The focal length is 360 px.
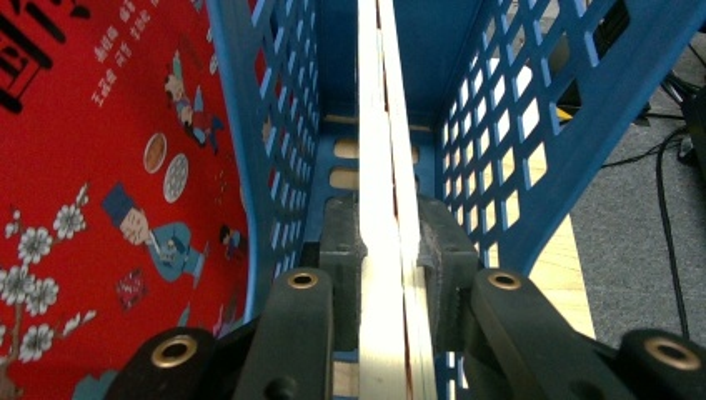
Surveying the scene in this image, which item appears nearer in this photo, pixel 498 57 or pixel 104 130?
pixel 104 130

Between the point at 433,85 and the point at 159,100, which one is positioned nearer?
the point at 159,100

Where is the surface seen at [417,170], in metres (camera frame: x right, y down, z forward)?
(0.044, -0.019, 0.242)

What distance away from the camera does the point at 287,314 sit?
0.06 meters

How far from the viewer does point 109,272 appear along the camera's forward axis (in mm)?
93

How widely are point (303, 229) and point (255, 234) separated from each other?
11.1 cm

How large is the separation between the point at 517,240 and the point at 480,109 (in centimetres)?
8.1

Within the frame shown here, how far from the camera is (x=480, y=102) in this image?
16.9 cm

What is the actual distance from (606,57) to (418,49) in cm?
13.7

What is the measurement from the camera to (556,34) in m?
0.10

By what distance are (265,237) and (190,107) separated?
54 mm

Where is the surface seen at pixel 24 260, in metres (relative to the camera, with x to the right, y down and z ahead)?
(-0.067, 0.012, 0.073)

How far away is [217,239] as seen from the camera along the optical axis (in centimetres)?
14.3

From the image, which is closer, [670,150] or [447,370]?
[447,370]

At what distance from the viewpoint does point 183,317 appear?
4.85 inches

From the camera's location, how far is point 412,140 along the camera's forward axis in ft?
0.83

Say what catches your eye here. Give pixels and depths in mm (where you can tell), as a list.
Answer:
- thin book (383, 167)
- blue file rack (533, 125)
- red book (100, 182): 90 mm

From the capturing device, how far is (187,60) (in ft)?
0.40
